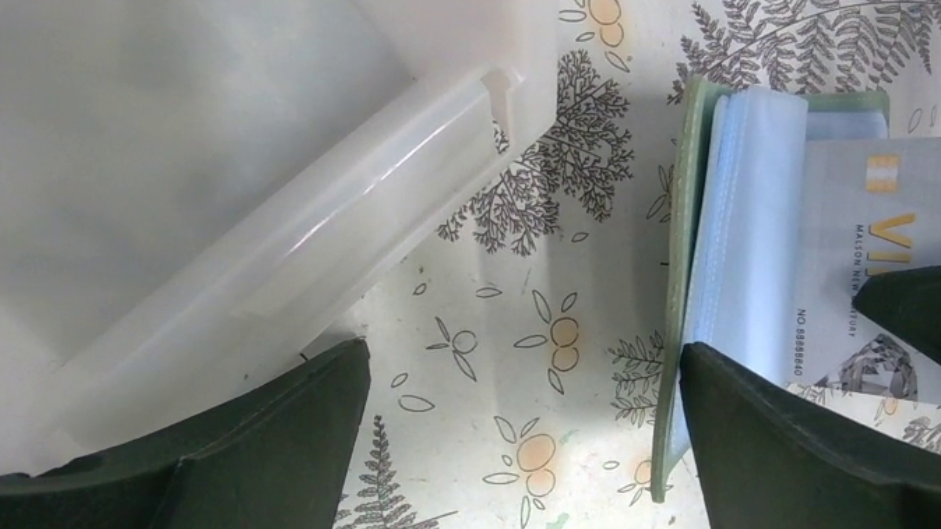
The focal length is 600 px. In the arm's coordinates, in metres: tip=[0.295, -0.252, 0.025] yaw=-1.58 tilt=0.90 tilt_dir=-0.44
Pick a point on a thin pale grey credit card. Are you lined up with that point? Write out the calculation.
Thin pale grey credit card: pixel (894, 191)
Going straight down, the gripper lands at: (490, 340)
Error right in the image ~ 0.116 m
Error up in the image ~ 0.042 m
Image right, in the arm's axes = (cos(yaw), sin(yaw)) = (cos(-1.58), sin(-1.58)) = (-0.009, -1.000)
Image up, in the arm's axes = (-sin(yaw), cos(yaw)) = (1.000, -0.009)
Move = error right * image right + error up * image up = 0.116 * (-0.009, -1.000) + 0.042 * (1.000, -0.009) = (0.041, -0.116) m
New position = tip + move = (0.295, -0.252) + (0.041, -0.116) = (0.336, -0.368) m
Length of the move = sqrt(0.041**2 + (-0.116)**2) = 0.123 m
Lined up (within 0.02 m)? 0.123 >= 0.02, so no
